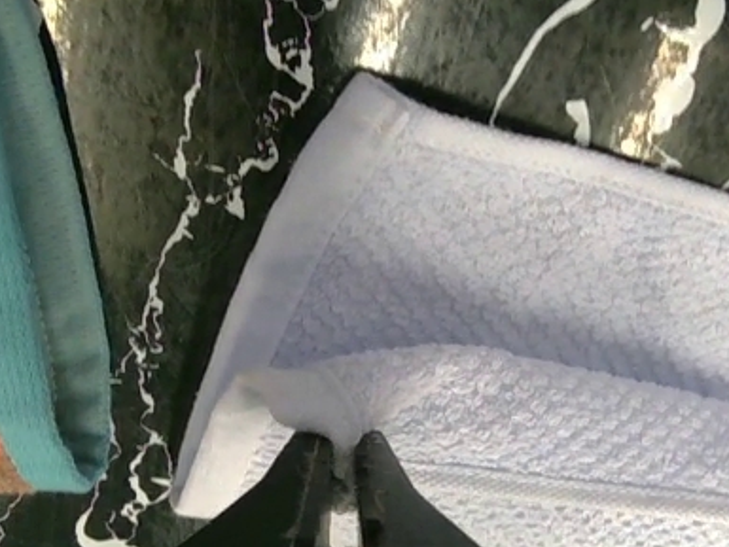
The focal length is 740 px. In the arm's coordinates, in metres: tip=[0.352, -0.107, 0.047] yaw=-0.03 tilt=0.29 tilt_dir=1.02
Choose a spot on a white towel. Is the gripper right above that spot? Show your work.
White towel: pixel (599, 337)
Spot straight below the gripper: (329, 359)
Offset right in the picture ≈ 0.068 m
Offset up in the picture ≈ -0.001 m
Picture right, in the arm's axes = (cos(yaw), sin(yaw)) = (cos(-0.03), sin(-0.03)) = (1.000, -0.030)
Picture up, in the arm's axes = (-sin(yaw), cos(yaw)) = (0.030, 1.000)
Move = offset right × picture right + offset up × picture up = 0.068 × (1.000, -0.030) + (-0.001) × (0.030, 1.000) = (0.068, -0.003) m
New position = tip + move = (0.352, -0.107) + (0.068, -0.003) = (0.420, -0.110) m
Length of the move = √(0.068² + (-0.003)²) = 0.068 m
Lined up (within 0.02 m)? 0.068 ≥ 0.02, so no
